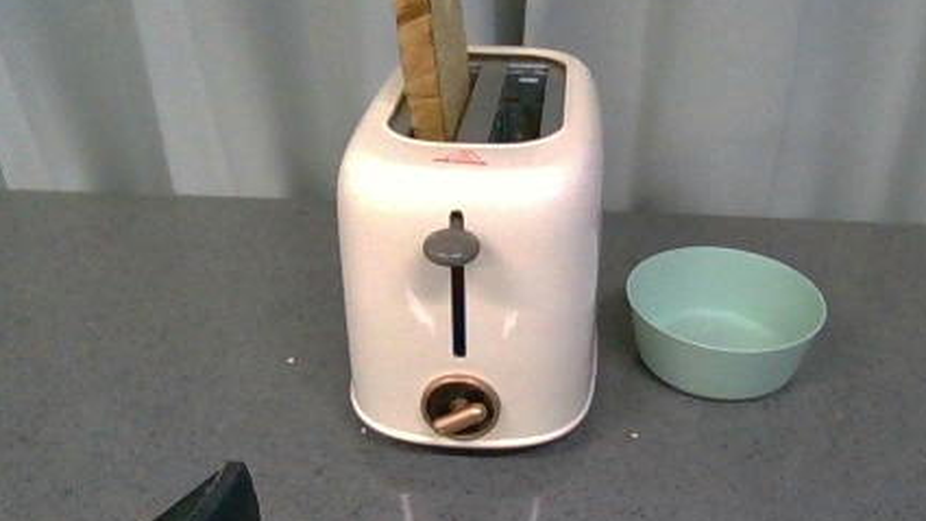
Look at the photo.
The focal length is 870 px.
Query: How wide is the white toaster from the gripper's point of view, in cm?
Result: 12.2 centimeters
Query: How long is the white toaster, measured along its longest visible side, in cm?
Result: 18.9 centimeters
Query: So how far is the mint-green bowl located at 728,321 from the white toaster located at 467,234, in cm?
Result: 26.2 centimeters
